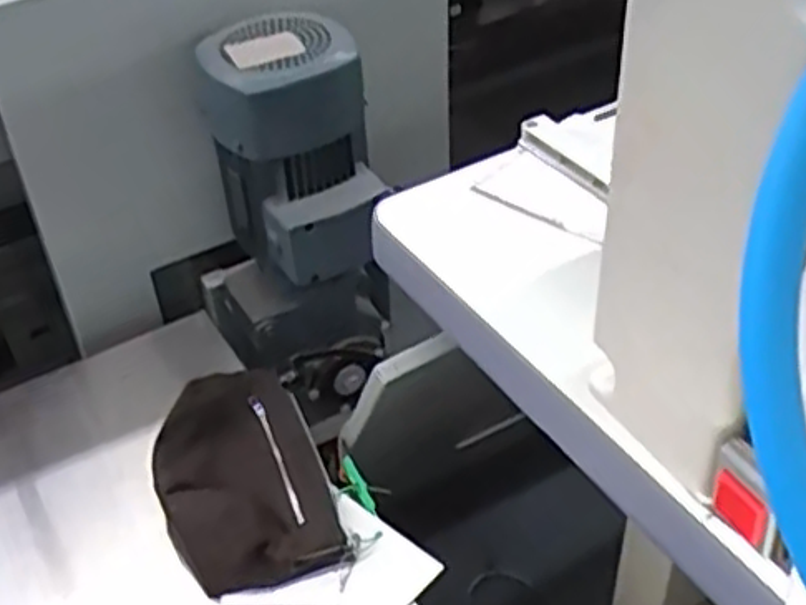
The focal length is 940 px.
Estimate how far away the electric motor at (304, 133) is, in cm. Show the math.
Edge pixels: (261, 15), (330, 280)
Physical size ~ 27.9 cm
Apparent size = sqrt((330 - 261)**2 + (280 - 15)**2) = 274 px
Depth = focal length * physical size / apparent size = 940 * 27.9 / 274 = 95.7 cm
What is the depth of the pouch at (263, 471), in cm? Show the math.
Edge pixels: (207, 374), (273, 588)
Physical size ~ 19.6 cm
Apparent size = sqrt((273 - 207)**2 + (588 - 374)**2) = 224 px
Depth = focal length * physical size / apparent size = 940 * 19.6 / 224 = 82.2 cm
